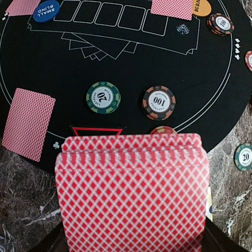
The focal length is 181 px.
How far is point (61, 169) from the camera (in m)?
0.07
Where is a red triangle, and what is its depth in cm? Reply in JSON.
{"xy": [96, 130], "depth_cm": 21.7}
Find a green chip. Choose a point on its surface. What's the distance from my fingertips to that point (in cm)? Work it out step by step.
Where the fingertips would meet: pixel (135, 222), depth ≈ 9.2 cm
Green chip: pixel (103, 96), depth ≈ 21.3 cm
Forward = object depth − fingertip depth = 21.3 − 9.2 = 12.1 cm
Right of the fingertips ≈ -3.6 cm
Down from the fingertips ≈ -9.0 cm
Distance = √(forward² + right² + down²) = √(12.1² + (-3.6)² + (-9.0)²) = 15.5 cm
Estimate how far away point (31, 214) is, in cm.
21.3
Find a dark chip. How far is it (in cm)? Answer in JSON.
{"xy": [158, 102], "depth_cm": 21.3}
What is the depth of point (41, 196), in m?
0.22
